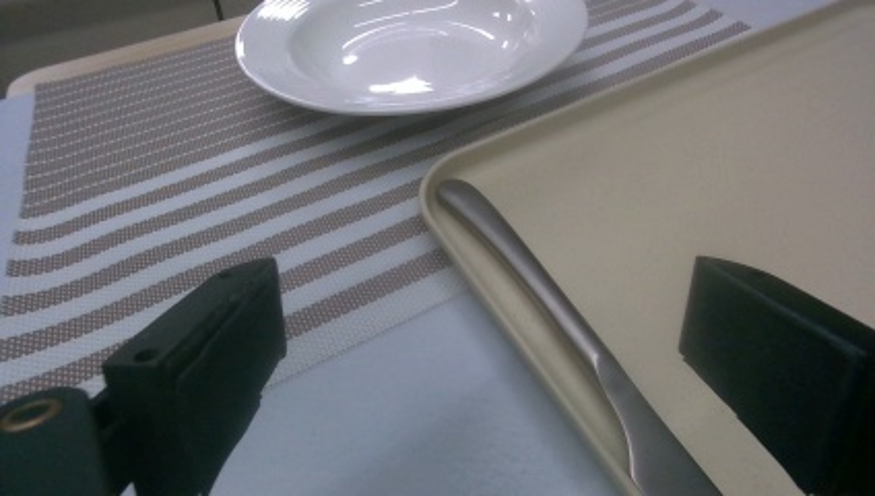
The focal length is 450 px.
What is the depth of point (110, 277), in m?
0.199
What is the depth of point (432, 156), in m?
0.239
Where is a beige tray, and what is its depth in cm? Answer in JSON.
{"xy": [713, 162], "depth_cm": 22.1}
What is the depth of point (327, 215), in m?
0.215
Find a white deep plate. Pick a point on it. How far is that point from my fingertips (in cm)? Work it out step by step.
Where the fingertips would meet: pixel (475, 278), depth ≈ 11.4 cm
White deep plate: pixel (366, 56), depth ≈ 30.1 cm
Ahead = object depth - fingertip depth = 30.1 - 11.4 = 18.7 cm
Right of the fingertips ≈ -5.8 cm
Down from the fingertips ≈ -13.7 cm
Total distance = √(ahead² + right² + down²) = √(18.7² + (-5.8)² + (-13.7)²) = 23.9 cm
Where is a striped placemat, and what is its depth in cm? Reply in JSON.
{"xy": [192, 178], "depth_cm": 23.9}
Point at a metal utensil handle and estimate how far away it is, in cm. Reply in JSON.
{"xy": [667, 474], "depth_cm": 13.3}
